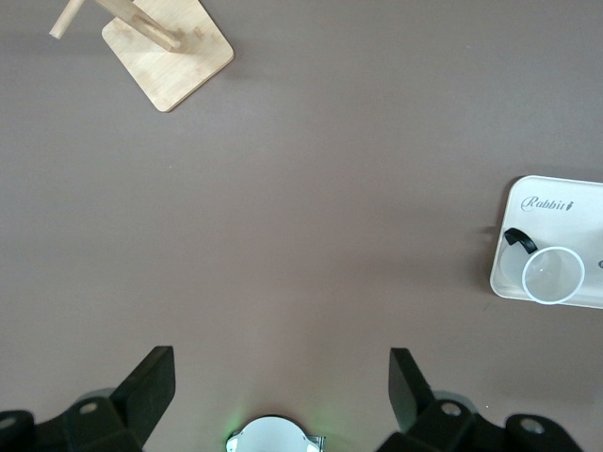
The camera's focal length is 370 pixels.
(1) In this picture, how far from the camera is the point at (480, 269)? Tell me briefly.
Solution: Somewhere near 65.7 cm.
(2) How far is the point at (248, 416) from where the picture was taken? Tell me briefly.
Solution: About 73.4 cm from the camera.
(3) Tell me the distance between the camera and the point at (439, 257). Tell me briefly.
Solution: Somewhere near 65.5 cm.
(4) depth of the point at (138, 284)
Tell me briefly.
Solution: It's about 68.6 cm away.
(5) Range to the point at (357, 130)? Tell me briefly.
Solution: About 61.7 cm from the camera.
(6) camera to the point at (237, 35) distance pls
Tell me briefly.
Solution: The camera is 59.4 cm from the point at (237, 35).
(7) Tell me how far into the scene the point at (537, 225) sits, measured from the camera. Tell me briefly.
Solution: Depth: 63.6 cm.
